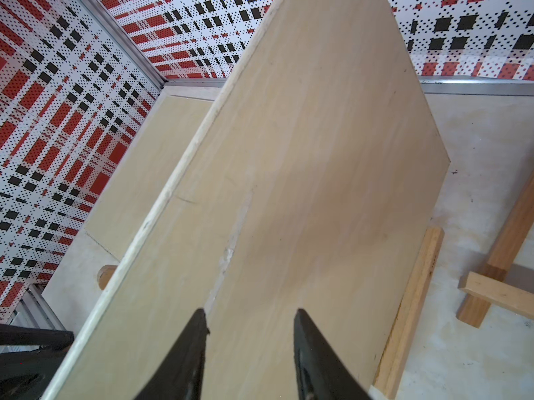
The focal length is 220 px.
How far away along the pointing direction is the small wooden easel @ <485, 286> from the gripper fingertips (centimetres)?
12.0 centimetres or so.
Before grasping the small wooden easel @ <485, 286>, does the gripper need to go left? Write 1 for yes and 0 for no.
0
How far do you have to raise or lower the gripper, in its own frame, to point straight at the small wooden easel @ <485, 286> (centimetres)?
It's 10.7 centimetres down.
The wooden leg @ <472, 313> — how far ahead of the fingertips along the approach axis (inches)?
Approx. 4.7 inches.
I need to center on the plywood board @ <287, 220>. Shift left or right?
That's right.
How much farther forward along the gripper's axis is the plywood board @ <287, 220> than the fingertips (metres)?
The plywood board @ <287, 220>: 0.070 metres.
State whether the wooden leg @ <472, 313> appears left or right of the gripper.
Right, judging by the image.
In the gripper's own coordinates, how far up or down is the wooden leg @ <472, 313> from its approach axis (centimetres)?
You'd move 14.7 centimetres down.
